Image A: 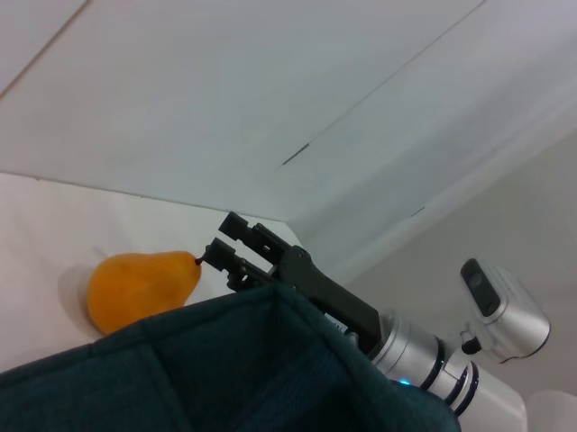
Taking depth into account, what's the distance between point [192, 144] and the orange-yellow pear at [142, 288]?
19 centimeters

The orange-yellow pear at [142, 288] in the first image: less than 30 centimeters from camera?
No

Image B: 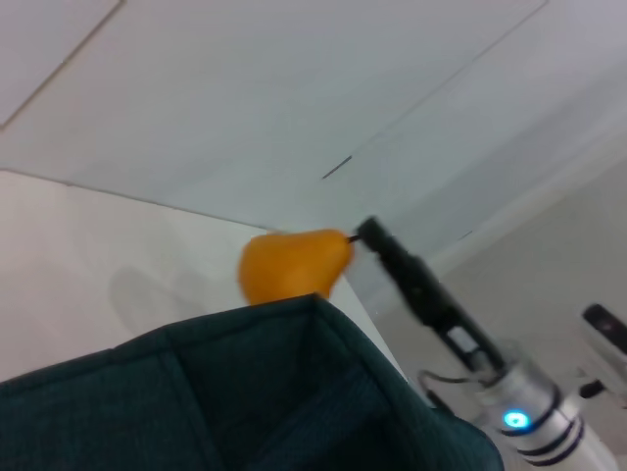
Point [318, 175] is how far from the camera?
68 centimeters

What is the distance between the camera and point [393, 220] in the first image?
128 centimeters

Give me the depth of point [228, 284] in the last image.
59 centimeters

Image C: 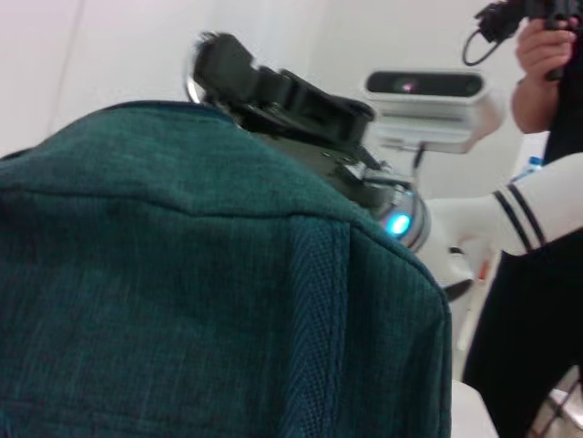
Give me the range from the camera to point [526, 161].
159 centimeters

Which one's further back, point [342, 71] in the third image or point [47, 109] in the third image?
Point [342, 71] in the third image

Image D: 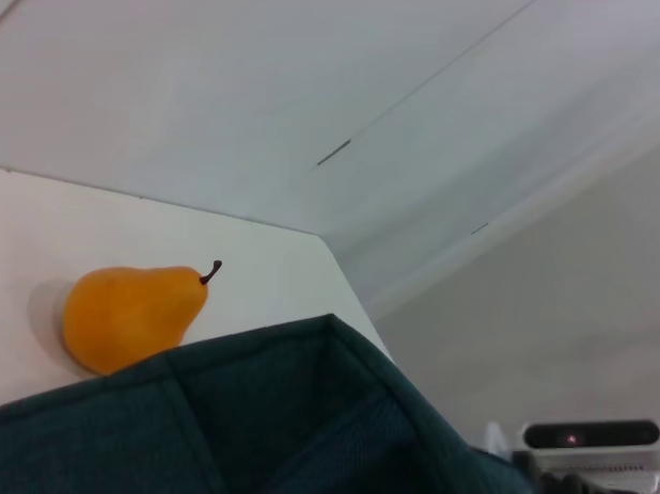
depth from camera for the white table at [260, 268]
67 centimeters

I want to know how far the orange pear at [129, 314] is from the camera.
37 centimeters

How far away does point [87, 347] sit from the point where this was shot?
38 centimeters

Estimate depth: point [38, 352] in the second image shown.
36 centimeters

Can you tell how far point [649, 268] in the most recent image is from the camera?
146 centimeters

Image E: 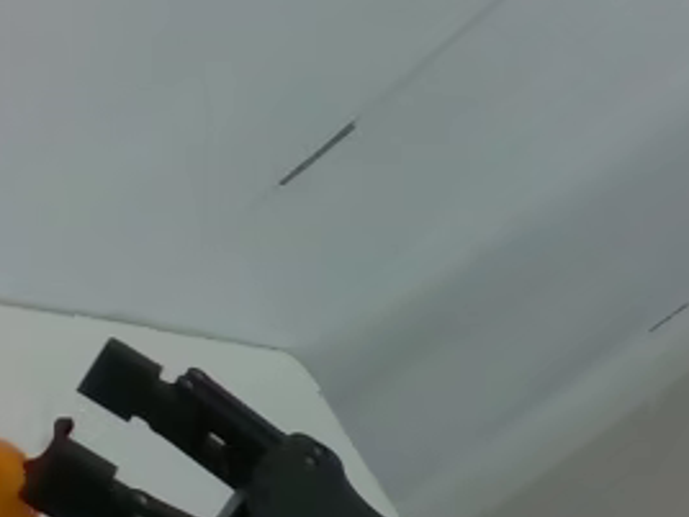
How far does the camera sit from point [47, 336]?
65 centimeters

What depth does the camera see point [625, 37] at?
75 centimeters

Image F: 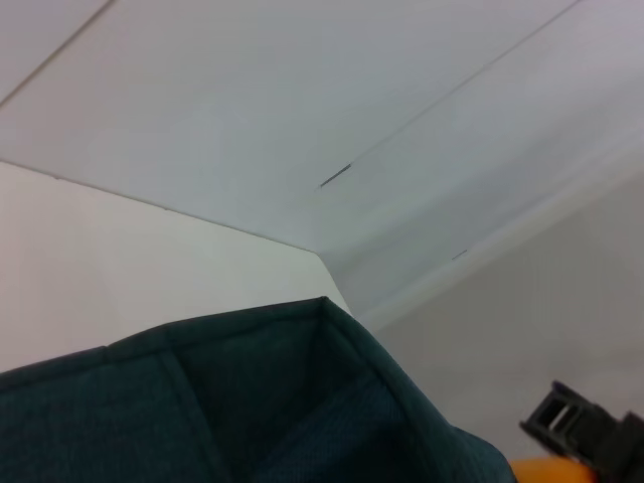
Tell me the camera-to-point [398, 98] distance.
60 centimeters

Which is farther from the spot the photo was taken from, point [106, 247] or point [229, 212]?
Point [229, 212]

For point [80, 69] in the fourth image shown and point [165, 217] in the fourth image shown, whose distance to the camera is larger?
Point [165, 217] in the fourth image shown

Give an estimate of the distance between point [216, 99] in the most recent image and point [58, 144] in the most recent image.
12 centimeters

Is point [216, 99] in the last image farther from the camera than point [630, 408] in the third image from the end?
No

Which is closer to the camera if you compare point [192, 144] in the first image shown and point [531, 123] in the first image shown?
Point [192, 144] in the first image shown

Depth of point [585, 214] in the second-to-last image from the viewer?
96 centimeters

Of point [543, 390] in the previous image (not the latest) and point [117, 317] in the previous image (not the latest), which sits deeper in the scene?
Point [543, 390] in the previous image (not the latest)

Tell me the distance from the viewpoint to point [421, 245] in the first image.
160 centimeters

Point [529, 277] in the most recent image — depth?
155 centimeters

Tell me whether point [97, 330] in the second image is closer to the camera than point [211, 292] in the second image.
Yes

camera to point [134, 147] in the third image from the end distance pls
48 centimeters

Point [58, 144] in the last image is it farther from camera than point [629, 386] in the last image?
No

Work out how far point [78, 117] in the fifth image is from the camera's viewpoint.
54 centimeters

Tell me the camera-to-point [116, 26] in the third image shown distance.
68 centimeters

